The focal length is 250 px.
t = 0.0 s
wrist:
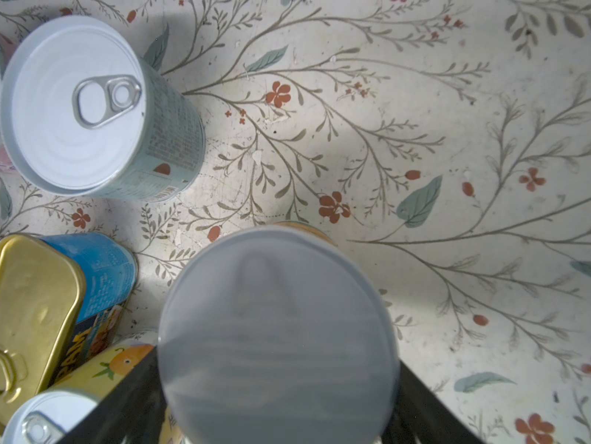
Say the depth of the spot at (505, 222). 15.4 centimetres
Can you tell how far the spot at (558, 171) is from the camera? 15.2 centimetres
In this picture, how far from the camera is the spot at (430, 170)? 15.5 centimetres
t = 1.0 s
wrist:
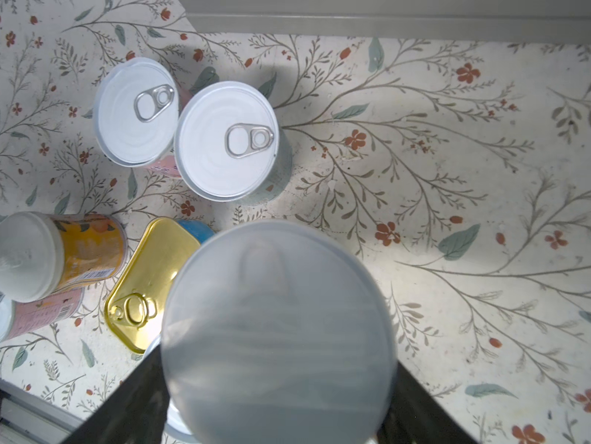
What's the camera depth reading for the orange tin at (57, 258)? 17.1 centimetres
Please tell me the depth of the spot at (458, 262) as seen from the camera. 20.1 centimetres
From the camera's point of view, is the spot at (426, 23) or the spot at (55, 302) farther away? the spot at (55, 302)
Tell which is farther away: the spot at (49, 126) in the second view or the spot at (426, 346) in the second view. the spot at (49, 126) in the second view
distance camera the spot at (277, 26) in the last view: 20.8 centimetres
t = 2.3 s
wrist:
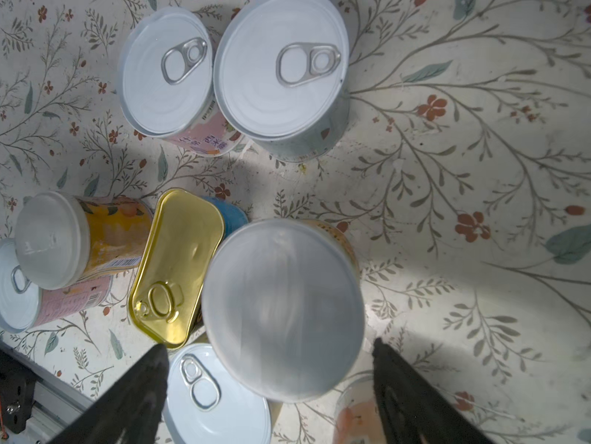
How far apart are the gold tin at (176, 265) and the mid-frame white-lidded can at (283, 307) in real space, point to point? 9.6 centimetres
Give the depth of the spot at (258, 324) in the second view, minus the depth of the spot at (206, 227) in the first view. -8.5 centimetres
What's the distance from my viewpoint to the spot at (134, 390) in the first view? 6.2 centimetres
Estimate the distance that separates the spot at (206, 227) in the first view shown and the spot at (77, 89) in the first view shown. 9.3 centimetres
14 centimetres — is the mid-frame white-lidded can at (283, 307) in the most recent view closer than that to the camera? yep
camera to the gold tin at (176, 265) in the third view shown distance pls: 16.4 centimetres
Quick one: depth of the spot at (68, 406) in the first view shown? 10.7 centimetres
